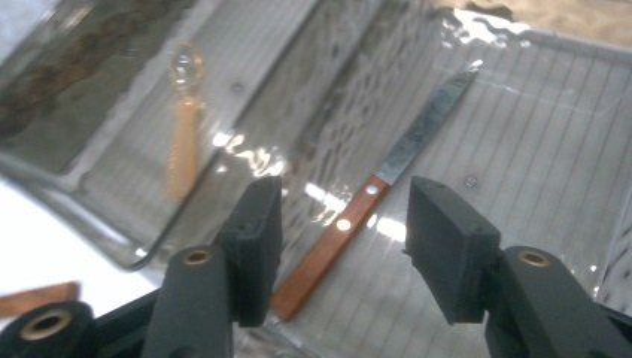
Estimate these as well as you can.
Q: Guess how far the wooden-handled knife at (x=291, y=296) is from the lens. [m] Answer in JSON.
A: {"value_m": 0.180}
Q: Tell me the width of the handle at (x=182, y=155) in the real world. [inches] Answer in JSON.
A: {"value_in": 0.7}
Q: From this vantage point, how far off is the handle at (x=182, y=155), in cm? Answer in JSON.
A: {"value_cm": 23.1}
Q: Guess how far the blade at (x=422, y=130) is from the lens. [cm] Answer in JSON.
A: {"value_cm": 20.8}
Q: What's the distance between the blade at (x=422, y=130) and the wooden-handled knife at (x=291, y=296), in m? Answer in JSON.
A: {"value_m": 0.130}
